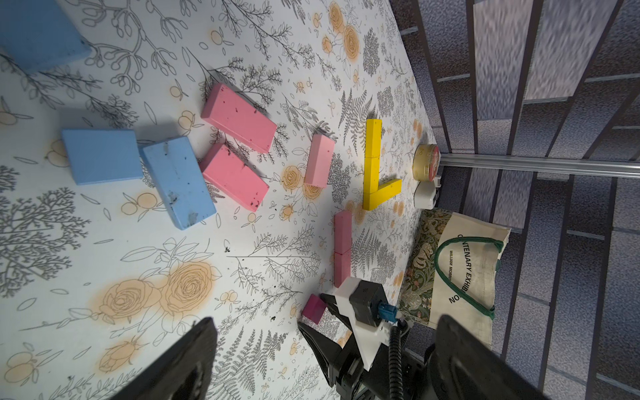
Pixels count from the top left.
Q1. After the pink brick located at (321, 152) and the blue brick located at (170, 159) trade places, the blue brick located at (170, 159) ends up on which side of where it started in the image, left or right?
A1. right

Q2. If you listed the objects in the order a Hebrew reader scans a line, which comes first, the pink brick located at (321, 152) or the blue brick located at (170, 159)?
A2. the pink brick

